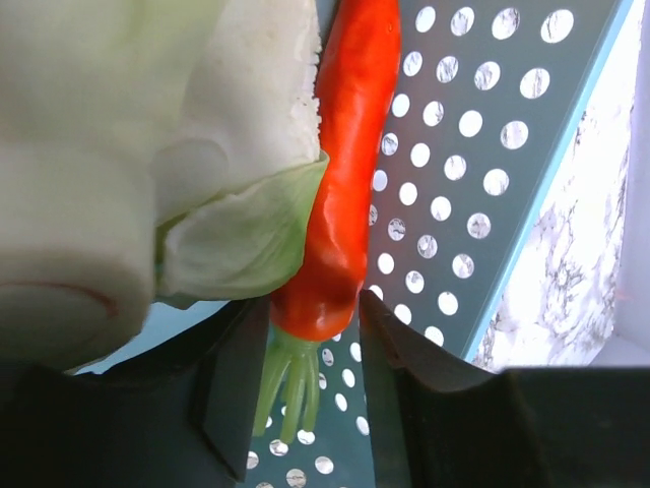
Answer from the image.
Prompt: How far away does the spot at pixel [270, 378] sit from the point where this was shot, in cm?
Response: 15.4

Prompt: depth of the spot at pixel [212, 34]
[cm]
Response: 6.6

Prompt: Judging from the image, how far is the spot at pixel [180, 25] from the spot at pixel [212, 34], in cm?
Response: 0.6

